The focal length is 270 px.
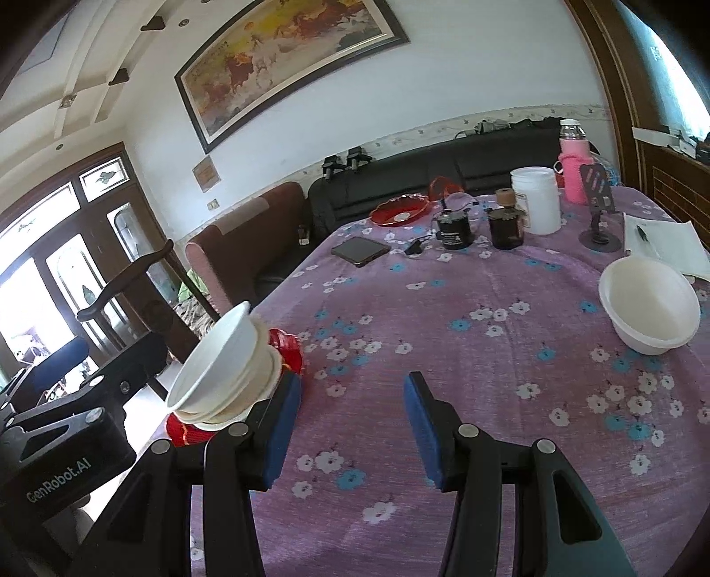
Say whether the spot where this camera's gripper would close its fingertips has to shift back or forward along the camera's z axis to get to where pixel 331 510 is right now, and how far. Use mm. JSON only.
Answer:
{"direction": "forward", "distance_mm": 45}

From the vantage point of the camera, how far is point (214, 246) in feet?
4.180

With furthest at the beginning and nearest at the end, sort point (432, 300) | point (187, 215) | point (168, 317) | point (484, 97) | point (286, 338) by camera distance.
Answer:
point (187, 215)
point (484, 97)
point (168, 317)
point (432, 300)
point (286, 338)

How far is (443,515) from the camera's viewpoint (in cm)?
14.2

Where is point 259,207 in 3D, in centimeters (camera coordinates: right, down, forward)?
(-56.6, -61.5, 155.5)

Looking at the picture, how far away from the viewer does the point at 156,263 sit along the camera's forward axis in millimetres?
2664

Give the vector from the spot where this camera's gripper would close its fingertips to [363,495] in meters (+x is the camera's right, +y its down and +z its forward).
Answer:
(0.009, 0.114, 0.050)

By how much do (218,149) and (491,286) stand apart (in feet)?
8.181

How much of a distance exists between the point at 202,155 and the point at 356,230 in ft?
7.410

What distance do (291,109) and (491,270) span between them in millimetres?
1913

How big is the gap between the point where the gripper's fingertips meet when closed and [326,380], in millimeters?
189

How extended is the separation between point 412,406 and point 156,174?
3.510m

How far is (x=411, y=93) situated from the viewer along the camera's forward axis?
1.263 m

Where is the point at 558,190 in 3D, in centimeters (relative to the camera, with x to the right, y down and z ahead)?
(51.5, -28.9, 48.3)

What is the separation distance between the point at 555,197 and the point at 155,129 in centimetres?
340.3

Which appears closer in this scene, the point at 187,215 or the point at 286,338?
the point at 286,338

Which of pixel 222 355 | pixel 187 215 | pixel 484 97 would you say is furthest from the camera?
pixel 187 215

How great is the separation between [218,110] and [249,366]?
2.452 m

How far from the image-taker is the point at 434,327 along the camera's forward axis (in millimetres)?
312

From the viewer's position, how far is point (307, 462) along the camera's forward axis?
0.222 metres

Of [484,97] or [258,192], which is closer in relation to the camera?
[484,97]

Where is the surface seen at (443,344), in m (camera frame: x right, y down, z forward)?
(0.101, 0.041, 0.285)

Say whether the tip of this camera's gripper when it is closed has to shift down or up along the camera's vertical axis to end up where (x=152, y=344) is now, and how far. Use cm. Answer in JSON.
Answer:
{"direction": "up", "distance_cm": 1.9}

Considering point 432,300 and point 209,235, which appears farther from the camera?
point 209,235

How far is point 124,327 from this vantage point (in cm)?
227.9

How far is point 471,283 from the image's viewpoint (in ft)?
1.142

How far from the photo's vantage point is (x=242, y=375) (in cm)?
22.1
